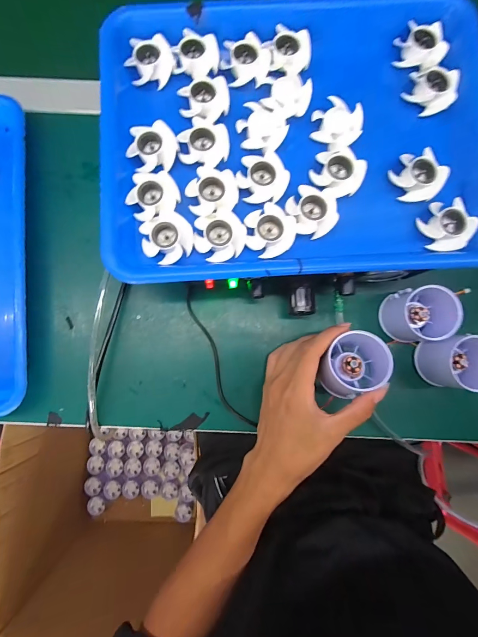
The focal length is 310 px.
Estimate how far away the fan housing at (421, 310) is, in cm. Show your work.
Edges: (378, 318), (463, 309)
Physical size ≈ 8.5 cm
Size in the image = √((463 − 378)² + (318 − 309)²) = 85 px
Depth = focal length × physical size / size in the image = 310 × 8.5 / 85 = 31.0 cm
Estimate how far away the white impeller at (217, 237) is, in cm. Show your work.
Edges: (194, 237), (246, 237)
Physical size ≈ 4.5 cm
Size in the image = 246 − 194 = 52 px
Depth = focal length × physical size / size in the image = 310 × 4.5 / 52 = 26.8 cm
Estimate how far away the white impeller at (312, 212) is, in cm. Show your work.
Edges: (312, 186), (312, 239)
Physical size ≈ 4.6 cm
Size in the image = 239 − 186 = 53 px
Depth = focal length × physical size / size in the image = 310 × 4.6 / 53 = 26.9 cm
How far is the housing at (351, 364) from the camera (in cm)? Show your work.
Edges: (319, 365), (393, 364)
Physical size ≈ 6.8 cm
Size in the image = √((393 − 319)² + (365 − 364)²) = 74 px
Depth = focal length × physical size / size in the image = 310 × 6.8 / 74 = 28.5 cm
